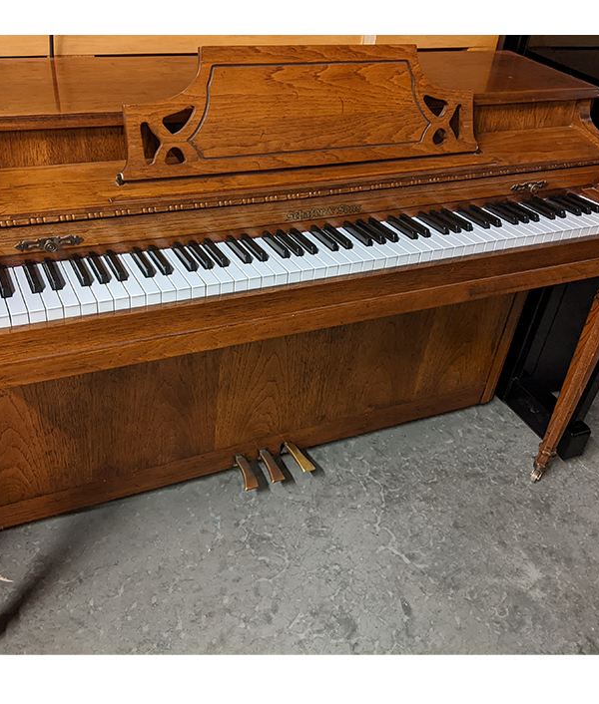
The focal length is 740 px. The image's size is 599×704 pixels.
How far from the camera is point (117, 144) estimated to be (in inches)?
70.8

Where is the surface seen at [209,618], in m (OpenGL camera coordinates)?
(-0.26, -0.76, -2.09)

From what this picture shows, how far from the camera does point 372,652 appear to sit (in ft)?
6.77

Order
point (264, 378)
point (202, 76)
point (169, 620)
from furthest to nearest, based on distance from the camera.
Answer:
1. point (264, 378)
2. point (169, 620)
3. point (202, 76)

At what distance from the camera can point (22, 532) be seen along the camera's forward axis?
228 centimetres

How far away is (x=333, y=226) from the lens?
2.01 m

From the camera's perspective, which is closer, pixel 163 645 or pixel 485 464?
pixel 163 645

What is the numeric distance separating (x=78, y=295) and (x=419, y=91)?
110 cm

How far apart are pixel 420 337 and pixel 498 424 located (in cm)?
59

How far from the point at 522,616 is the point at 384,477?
25.6 inches

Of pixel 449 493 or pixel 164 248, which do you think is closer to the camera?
pixel 164 248

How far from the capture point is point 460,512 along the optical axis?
2566 mm

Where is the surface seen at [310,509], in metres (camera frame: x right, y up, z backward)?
(0.04, -0.53, -2.49)

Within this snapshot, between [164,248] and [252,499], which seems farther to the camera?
[252,499]

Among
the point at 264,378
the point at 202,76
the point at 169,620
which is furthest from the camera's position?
the point at 264,378

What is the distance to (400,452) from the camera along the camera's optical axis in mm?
2784

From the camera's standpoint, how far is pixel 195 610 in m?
2.11

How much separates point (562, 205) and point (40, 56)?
161cm

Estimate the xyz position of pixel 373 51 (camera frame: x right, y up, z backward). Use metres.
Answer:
(0.19, 0.79, -1.94)

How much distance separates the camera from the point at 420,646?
2.10 meters

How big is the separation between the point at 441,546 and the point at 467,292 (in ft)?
2.85

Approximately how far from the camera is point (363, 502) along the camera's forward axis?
2.55 m

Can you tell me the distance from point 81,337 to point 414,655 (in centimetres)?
128
